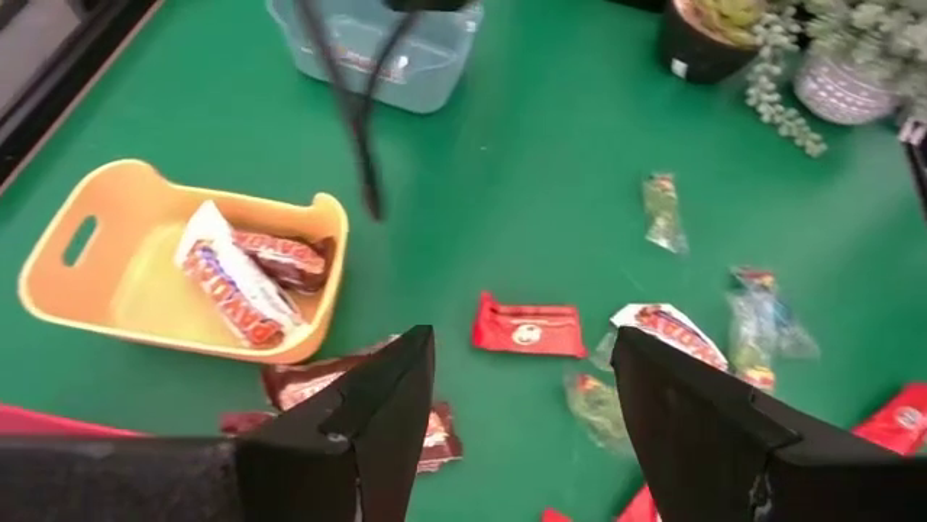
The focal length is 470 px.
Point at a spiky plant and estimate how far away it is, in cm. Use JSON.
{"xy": [820, 45], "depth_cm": 40.2}
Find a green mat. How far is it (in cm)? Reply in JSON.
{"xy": [551, 187], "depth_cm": 38.0}
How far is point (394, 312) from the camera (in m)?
0.32
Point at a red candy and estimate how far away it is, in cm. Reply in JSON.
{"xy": [529, 326], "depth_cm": 30.5}
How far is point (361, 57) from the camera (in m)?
0.41
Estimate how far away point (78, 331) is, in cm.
28.8
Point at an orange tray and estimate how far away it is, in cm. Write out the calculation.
Position in the image: (87, 254)
Opposite edges: (43, 234), (339, 287)
Size in pixels = √((339 − 43)² + (287 − 234)²) = 301 px
Physical size ≈ 16.1 cm
Depth = focal length × physical size / size in pixels = 470 × 16.1 / 301 = 25.1 cm
